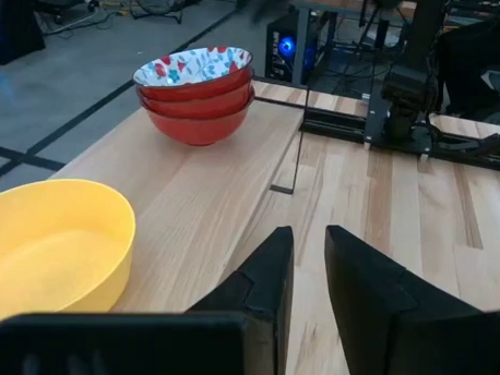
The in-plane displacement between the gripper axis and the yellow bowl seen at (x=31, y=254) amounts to 190 mm to the left and 80 mm down.
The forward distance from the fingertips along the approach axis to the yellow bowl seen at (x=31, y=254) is 123 mm.
